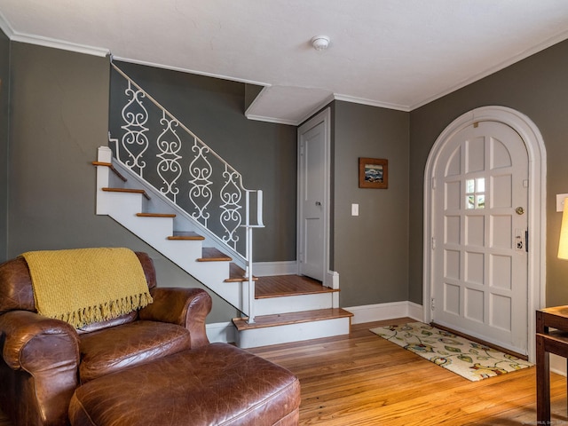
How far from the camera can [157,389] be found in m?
1.26

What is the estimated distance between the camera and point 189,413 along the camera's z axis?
1113mm

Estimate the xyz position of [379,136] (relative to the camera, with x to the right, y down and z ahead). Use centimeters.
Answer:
(108, -87, 364)

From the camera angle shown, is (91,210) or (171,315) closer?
(171,315)

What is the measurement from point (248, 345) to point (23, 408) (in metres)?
1.61

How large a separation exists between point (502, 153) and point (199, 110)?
11.1ft

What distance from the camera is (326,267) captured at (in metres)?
3.57

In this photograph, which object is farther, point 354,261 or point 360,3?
point 354,261

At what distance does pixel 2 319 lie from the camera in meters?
1.58

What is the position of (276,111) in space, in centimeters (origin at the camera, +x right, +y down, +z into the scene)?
(-9, -127, 399)

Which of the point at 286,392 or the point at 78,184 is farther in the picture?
the point at 78,184

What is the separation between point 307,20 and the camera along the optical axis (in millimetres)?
2156

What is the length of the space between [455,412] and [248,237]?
1945 mm

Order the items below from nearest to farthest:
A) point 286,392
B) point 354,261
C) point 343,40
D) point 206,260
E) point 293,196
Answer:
point 286,392
point 343,40
point 206,260
point 354,261
point 293,196

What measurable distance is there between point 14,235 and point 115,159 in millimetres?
957

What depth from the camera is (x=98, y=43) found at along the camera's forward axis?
2.51 m

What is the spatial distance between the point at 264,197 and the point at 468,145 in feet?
7.98

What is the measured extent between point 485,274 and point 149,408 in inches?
113

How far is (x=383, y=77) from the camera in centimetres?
300

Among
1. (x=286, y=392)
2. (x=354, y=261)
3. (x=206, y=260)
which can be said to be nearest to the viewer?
(x=286, y=392)

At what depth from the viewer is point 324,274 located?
3.59 meters

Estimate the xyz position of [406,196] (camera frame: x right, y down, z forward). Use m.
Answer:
(1.43, -0.19, 3.77)

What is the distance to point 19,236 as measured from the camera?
2.42 m
